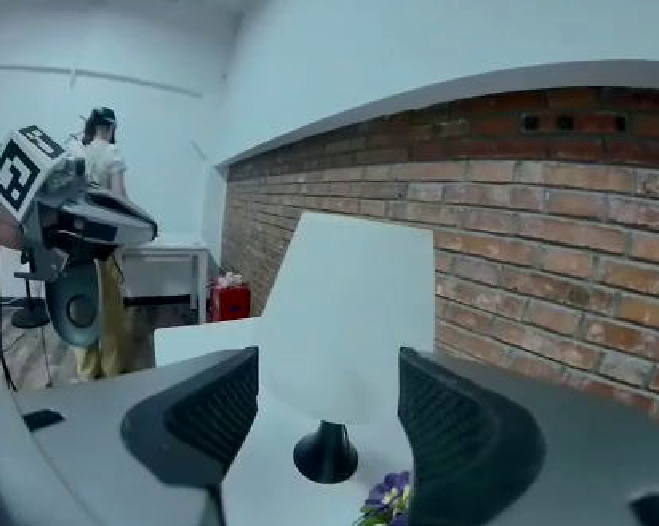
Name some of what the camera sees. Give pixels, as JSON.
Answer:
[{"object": "shade", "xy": [346, 314]}]

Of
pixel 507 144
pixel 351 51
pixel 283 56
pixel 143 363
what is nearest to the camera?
pixel 507 144

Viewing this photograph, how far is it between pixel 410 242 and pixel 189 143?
2409 mm

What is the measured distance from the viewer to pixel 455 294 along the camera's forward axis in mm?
563

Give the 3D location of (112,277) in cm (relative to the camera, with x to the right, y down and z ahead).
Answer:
(-112.5, 11.2, 102.6)

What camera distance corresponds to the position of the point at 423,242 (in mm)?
215

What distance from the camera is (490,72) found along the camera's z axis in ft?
1.047

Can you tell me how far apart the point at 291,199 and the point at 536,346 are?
1.083 metres

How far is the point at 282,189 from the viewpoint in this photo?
48.28 inches

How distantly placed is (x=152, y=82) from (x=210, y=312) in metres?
2.099

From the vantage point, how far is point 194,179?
78.70 inches

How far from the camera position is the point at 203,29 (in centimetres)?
156.3

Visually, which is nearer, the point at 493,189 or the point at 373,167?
the point at 493,189

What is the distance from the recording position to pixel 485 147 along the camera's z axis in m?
0.468

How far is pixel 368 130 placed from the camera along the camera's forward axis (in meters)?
0.743

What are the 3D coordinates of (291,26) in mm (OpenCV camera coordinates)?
(-199, -1188, 873)

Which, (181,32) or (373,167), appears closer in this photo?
(373,167)

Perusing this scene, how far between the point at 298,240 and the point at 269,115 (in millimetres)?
1069
